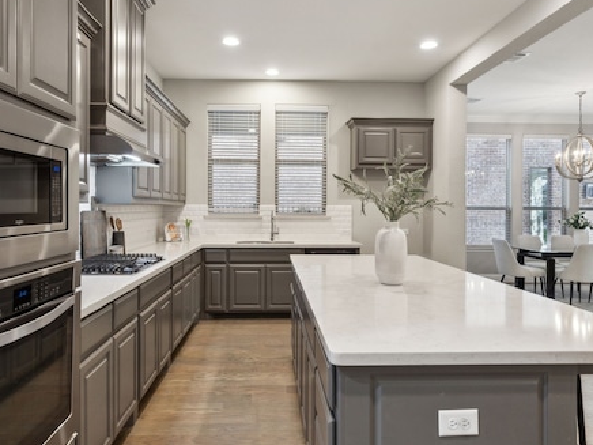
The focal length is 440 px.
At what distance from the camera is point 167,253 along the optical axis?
3.88 m

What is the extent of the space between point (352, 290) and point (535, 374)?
0.94 meters

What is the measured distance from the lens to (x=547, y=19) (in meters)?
3.29

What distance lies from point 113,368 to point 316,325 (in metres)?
1.16

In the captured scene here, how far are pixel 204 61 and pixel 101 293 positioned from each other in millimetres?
3563

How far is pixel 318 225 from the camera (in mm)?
5760

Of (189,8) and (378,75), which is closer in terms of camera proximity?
(189,8)

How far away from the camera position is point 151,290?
283cm

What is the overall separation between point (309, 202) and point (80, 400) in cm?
419

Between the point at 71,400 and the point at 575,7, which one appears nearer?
the point at 71,400

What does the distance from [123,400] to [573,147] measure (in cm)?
648

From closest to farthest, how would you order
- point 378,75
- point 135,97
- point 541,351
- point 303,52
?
point 541,351 < point 135,97 < point 303,52 < point 378,75

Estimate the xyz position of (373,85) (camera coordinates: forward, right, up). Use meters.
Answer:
(5.71, 0.99, 1.79)

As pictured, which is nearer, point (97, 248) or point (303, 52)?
point (97, 248)

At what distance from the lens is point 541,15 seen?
3.31 metres

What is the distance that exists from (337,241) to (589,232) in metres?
5.36

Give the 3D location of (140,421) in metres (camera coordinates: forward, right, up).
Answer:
(2.69, -0.94, -1.19)

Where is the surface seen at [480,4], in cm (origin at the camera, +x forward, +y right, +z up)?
(355, 148, 176)

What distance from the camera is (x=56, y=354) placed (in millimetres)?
1452

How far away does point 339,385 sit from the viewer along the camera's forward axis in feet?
4.20

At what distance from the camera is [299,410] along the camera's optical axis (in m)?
2.78

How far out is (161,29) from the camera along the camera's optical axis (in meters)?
3.97

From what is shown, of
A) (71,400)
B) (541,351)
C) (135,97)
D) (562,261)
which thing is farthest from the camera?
(562,261)
